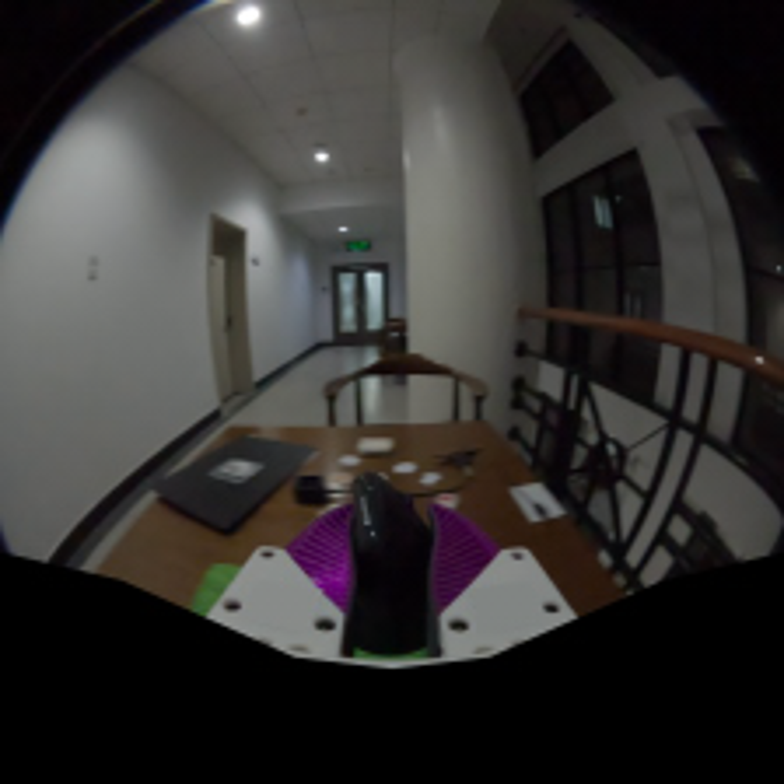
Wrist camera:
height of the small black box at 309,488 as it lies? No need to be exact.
Its top is 30 millimetres up.
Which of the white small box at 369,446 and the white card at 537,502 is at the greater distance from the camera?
The white small box, by depth.
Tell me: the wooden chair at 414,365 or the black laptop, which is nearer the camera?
Should be the black laptop.
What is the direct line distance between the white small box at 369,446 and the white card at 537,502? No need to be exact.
Straight line: 350 millimetres.
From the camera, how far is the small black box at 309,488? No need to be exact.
Around 452 millimetres.
